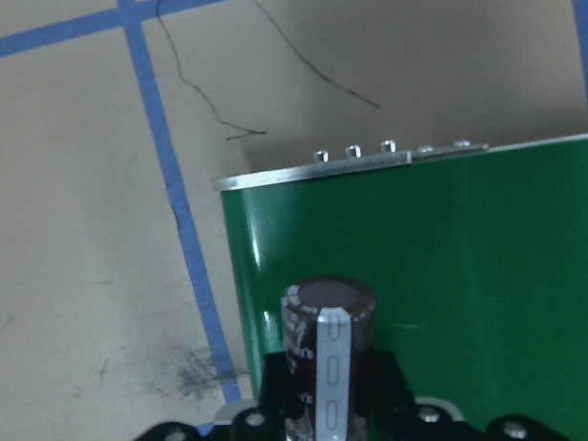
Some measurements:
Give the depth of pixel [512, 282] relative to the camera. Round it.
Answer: around 7in
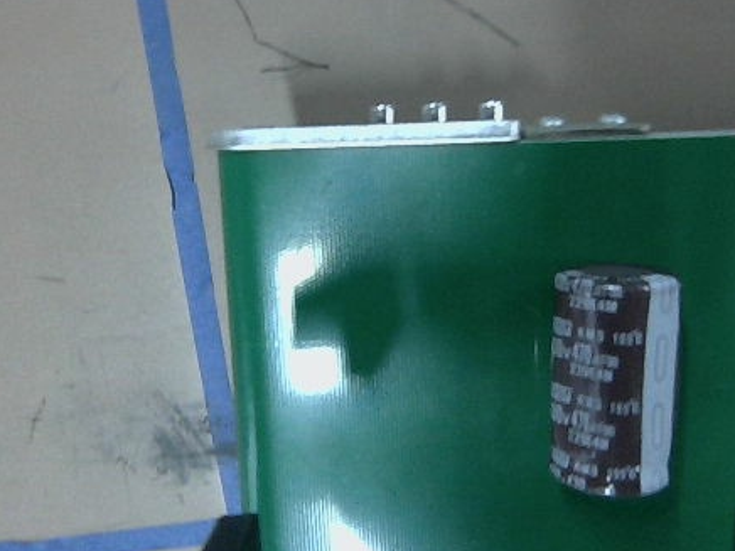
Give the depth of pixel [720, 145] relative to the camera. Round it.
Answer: around 8in
